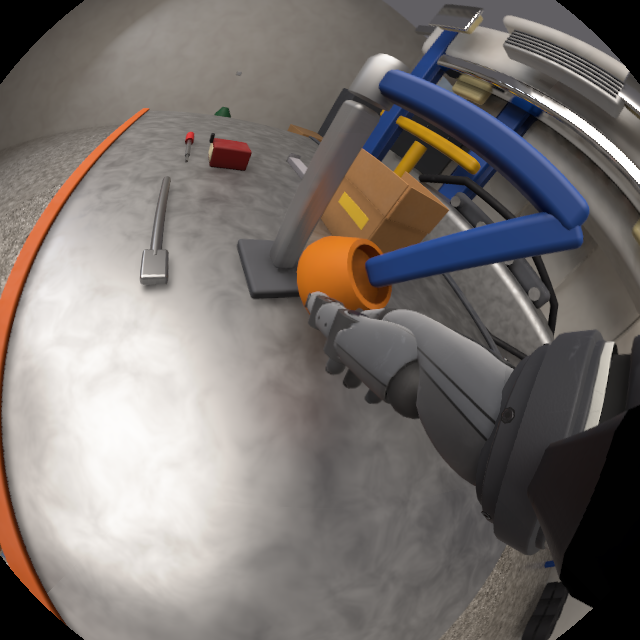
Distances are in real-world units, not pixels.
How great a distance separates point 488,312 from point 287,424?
1.619 m

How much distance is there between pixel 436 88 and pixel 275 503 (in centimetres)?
38.8

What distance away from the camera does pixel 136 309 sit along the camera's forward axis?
0.715 feet

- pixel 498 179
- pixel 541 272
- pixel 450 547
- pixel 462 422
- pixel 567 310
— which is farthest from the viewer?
pixel 498 179

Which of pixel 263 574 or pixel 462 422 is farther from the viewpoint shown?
pixel 263 574

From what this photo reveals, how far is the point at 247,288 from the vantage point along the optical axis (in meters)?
0.311

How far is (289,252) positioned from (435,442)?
11.34 inches

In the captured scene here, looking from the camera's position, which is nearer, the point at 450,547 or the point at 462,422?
the point at 462,422

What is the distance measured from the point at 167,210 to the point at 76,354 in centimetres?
28.2

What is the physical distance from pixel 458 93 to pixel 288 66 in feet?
10.255

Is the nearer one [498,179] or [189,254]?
[189,254]

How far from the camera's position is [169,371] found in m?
0.204

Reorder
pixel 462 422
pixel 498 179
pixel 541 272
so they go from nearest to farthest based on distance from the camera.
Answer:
1. pixel 462 422
2. pixel 541 272
3. pixel 498 179

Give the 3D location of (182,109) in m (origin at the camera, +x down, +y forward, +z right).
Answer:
(-3.688, 2.526, -2.409)

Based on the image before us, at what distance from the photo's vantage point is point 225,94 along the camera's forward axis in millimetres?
2641

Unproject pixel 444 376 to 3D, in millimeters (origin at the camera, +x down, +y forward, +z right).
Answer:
(17, 64, 37)

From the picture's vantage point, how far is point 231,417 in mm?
209

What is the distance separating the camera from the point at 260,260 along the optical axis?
1.071ft

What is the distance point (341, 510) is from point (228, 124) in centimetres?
133.0

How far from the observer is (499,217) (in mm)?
2613

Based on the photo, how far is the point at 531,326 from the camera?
108.6cm

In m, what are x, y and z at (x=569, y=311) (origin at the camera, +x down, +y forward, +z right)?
(-0.112, 1.923, 3.295)

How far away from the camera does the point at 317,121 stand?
3.798 meters
